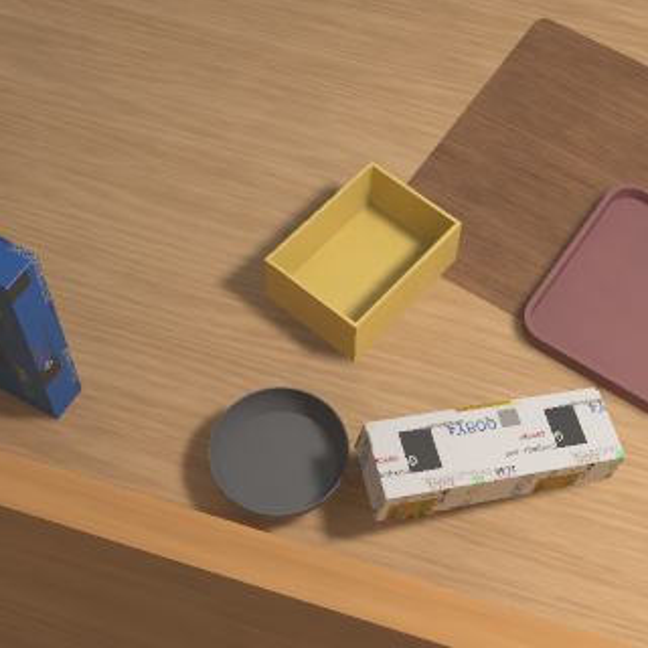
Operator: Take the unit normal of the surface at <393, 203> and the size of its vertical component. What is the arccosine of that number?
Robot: 89 deg.
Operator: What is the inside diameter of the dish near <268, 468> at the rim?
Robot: 11.1 centimetres.
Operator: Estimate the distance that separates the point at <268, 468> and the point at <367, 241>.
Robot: 24.5 centimetres.
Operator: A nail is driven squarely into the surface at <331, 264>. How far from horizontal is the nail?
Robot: 90 deg.
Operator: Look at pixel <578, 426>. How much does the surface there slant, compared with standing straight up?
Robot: 81 deg.
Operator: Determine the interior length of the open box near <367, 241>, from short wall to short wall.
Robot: 13.7 centimetres.
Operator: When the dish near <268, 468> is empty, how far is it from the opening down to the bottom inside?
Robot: 2.6 centimetres.
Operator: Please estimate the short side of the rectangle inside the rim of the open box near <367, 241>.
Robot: 9.7 centimetres.
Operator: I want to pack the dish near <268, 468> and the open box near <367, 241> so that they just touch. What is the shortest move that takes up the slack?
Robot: 6.0 centimetres.
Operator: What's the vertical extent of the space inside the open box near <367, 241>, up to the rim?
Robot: 5.6 centimetres.
